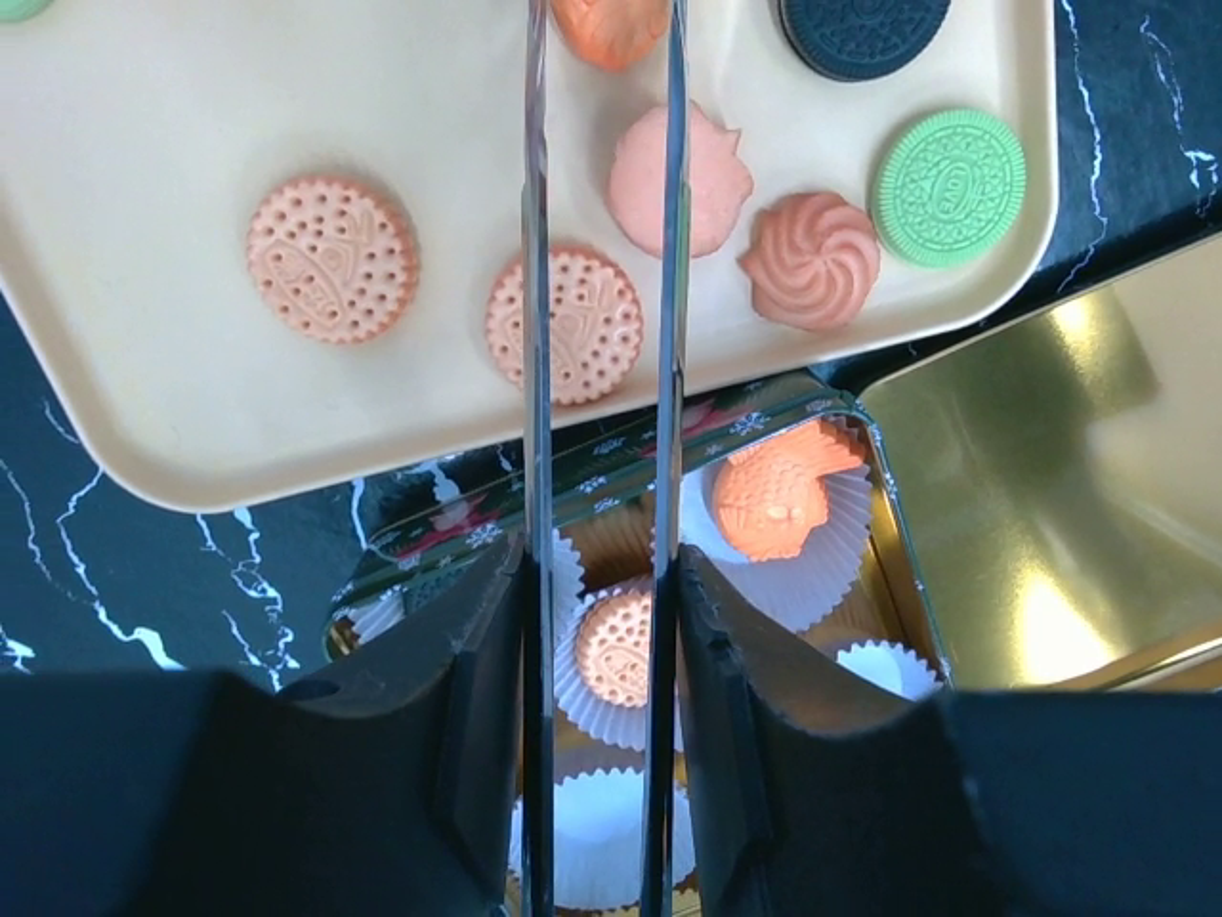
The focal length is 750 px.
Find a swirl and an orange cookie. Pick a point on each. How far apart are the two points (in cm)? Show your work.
Swirl: at (812, 258), depth ≈ 21.9 cm
Orange cookie: at (333, 262), depth ≈ 21.6 cm
Difference across the image ≈ 14.0 cm
Depth difference = 21.9 − 21.6 = 0.3 cm
Straight-line distance = √(difference across the image² + depth difference²) = √(14.0² + 0.3²) = 14.0 cm
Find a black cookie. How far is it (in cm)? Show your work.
Position in the image: (850, 39)
Opposite edges: (789, 41), (930, 41)
Apparent size = 930 − 789 = 141 px
Actual size ≈ 3.8 cm
Depth = focal length × actual size ÷ apparent size = 750 × 3.8 ÷ 141 = 20.2 cm
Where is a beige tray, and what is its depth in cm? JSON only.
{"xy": [155, 115], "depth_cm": 20.9}
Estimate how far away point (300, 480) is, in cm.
24.3
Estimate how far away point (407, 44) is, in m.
0.206
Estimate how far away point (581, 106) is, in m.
0.214
